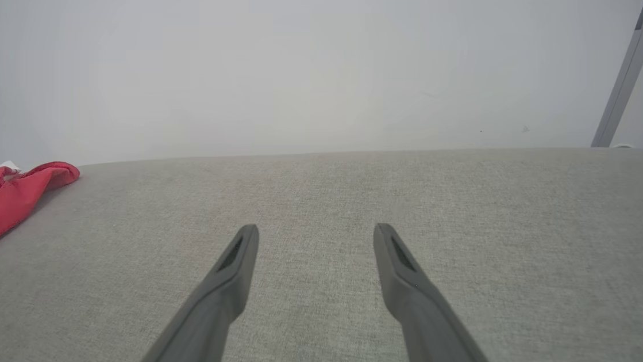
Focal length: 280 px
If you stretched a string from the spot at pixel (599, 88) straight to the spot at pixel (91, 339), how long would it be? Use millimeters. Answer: 650
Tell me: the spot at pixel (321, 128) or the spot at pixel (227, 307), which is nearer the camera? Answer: spot at pixel (227, 307)
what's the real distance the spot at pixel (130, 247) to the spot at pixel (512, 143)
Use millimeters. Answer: 553
